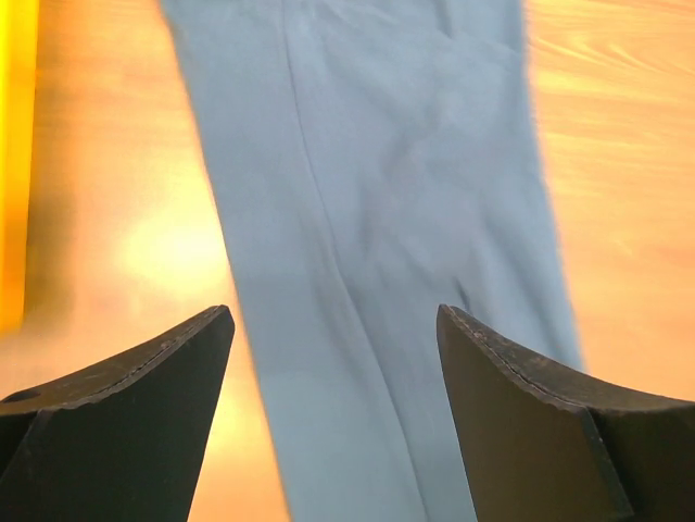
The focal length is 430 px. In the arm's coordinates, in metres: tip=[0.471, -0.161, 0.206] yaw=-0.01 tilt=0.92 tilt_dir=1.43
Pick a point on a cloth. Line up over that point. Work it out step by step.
Cloth: pixel (367, 135)
Where the gripper would land: (304, 291)
Error right in the picture ≈ 0.051 m
Error up in the picture ≈ 0.125 m
Picture right, in the arm's axes = (cos(yaw), sin(yaw)) = (cos(-0.01), sin(-0.01)) = (1.000, -0.010)
Picture up, in the arm's axes = (-sin(yaw), cos(yaw)) = (0.010, 1.000)
Move = error right * picture right + error up * picture up = 0.051 * (1.000, -0.010) + 0.125 * (0.010, 1.000) = (0.052, 0.124) m
Target = tip + move = (0.471, -0.161) + (0.052, 0.124) = (0.523, -0.037) m
Length of the move = sqrt(0.052^2 + 0.124^2) = 0.134 m
Lined up before the move (within 0.02 m)? 0.134 >= 0.02, so no
